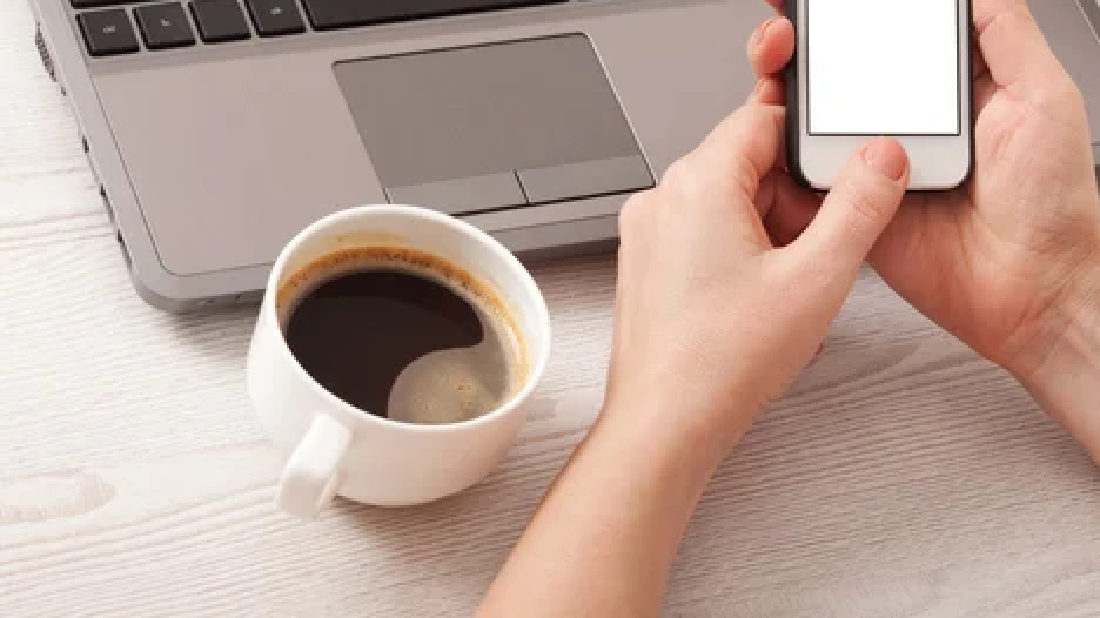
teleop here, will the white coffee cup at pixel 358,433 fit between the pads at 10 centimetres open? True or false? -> True.
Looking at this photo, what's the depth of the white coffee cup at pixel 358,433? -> ~80.4 centimetres.
